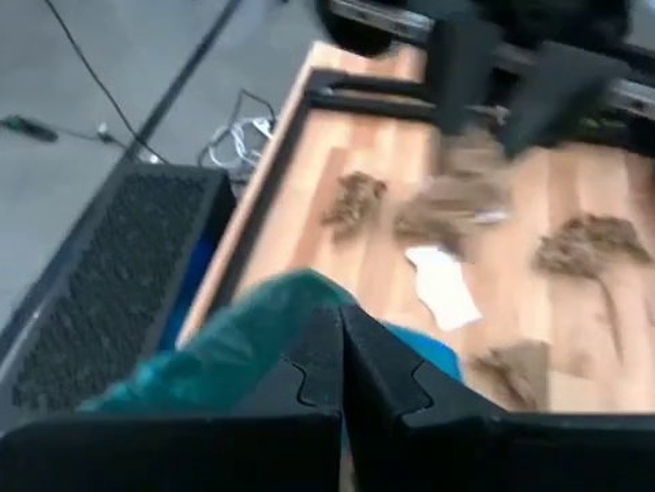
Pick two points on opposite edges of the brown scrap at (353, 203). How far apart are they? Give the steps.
Physical span ≈ 9.5 cm
Edges: (339, 237), (366, 174)
Apparent span = √((366 - 339)² + (237 - 174)²) = 69 px
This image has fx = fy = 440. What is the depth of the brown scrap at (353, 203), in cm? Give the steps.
Distance = focal length × physical span / apparent span = 440 × 9.5 / 69 = 60.6 cm
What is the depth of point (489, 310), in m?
0.506
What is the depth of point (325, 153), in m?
0.671
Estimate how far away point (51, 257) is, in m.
1.596
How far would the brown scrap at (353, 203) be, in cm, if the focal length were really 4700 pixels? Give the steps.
Distance = focal length × physical span / apparent span = 4700 × 9.5 / 69 = 647.1 cm
